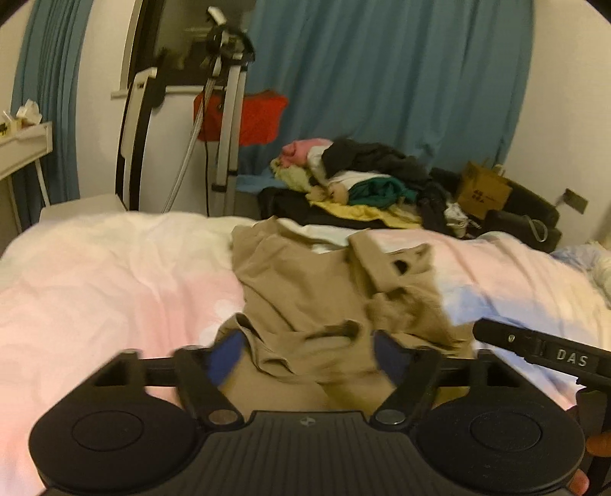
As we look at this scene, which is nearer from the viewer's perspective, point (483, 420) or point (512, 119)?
point (483, 420)

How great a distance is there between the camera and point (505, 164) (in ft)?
5.184

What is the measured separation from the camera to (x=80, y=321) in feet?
0.679

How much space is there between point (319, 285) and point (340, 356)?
0.323 feet

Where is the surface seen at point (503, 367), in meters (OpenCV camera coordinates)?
(0.063, 0.034, 0.074)

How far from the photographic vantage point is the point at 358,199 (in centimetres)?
110.1

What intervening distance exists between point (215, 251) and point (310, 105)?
1124 millimetres

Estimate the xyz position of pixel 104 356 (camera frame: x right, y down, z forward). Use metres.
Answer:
(-0.186, 0.082, 0.192)

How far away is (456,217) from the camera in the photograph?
3.979 ft

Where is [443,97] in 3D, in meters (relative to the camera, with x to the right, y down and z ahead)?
(0.692, -0.890, 1.206)

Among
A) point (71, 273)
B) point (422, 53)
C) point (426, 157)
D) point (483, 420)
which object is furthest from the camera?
point (426, 157)

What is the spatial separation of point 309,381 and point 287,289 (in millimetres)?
117

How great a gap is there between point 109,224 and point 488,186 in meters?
1.712

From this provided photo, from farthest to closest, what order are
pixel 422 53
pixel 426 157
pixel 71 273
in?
pixel 426 157, pixel 422 53, pixel 71 273

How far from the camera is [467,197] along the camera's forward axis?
1.478m

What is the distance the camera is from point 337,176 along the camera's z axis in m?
1.121

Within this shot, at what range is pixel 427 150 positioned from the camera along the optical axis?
4.557ft

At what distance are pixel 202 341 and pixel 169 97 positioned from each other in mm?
1426

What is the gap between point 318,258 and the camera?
1.143 ft

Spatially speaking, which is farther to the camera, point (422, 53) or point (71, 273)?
point (422, 53)

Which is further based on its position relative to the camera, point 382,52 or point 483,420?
point 382,52

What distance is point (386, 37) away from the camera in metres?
1.020

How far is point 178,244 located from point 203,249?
3.8 cm
